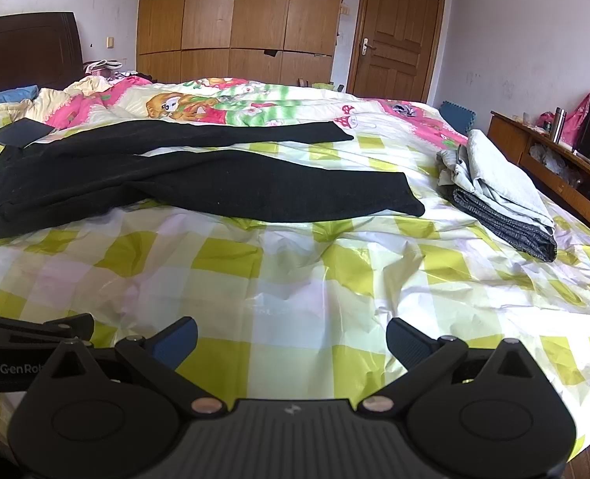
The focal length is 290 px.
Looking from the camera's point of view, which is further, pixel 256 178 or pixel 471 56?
pixel 471 56

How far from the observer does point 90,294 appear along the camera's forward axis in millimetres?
199

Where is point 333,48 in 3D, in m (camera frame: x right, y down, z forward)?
(0.312, -1.503, 1.939)

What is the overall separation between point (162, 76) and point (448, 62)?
104.19 inches

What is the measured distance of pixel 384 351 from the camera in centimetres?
20.0

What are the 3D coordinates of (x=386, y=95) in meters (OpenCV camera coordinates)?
(0.911, -1.445, 2.577)

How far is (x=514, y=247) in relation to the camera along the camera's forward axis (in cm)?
37.3

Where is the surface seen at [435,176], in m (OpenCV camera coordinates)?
(0.278, -0.126, 0.524)

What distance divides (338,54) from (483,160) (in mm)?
2510

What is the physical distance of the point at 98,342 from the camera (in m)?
0.17

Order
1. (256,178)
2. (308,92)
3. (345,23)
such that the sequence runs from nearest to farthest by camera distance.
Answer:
1. (256,178)
2. (308,92)
3. (345,23)

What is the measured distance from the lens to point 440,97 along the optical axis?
2.45 m

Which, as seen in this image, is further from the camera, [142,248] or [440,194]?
[440,194]

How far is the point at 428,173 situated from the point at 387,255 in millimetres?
326

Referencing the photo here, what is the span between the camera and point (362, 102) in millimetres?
968

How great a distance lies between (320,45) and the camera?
1.92 meters

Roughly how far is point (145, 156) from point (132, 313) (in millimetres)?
345

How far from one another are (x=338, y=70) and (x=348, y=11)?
0.63m

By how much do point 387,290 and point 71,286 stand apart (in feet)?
0.93

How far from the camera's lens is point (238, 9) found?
1.70 meters

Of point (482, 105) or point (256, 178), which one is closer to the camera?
point (256, 178)

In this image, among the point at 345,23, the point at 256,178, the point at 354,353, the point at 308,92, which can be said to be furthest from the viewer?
the point at 345,23

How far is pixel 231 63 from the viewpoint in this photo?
196.8 centimetres
